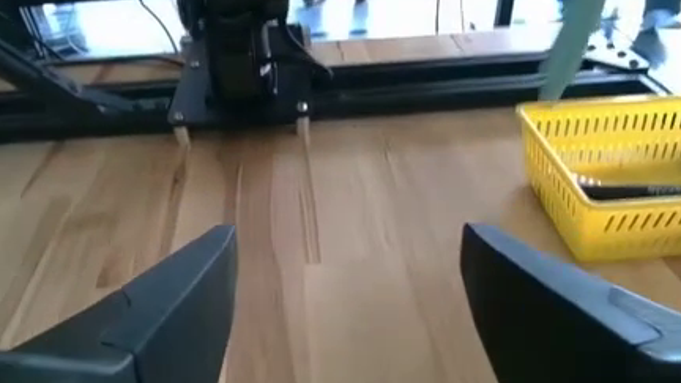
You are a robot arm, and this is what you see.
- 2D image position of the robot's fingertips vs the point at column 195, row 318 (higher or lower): higher
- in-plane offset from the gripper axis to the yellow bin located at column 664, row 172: 0.254 m right, then 0.087 m down
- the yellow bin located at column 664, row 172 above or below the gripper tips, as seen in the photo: above
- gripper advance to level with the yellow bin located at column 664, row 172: 0.253 m
